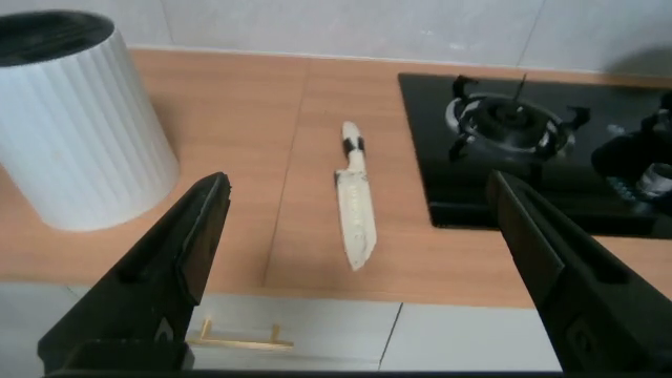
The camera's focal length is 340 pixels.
Q1. From this vantage point, how far off is the spot at pixel (278,63) (cm)?
A1. 75.1

Q2. From this vantage point, how far off is the spot at pixel (566,122) (cm)?
A2. 62.4

Q3. From this vantage point, how far off is the spot at pixel (400,79) (cm)?
A3. 71.2

Q4. From this vantage point, how far off is the spot at pixel (111,96) (cm)?
A4. 33.9

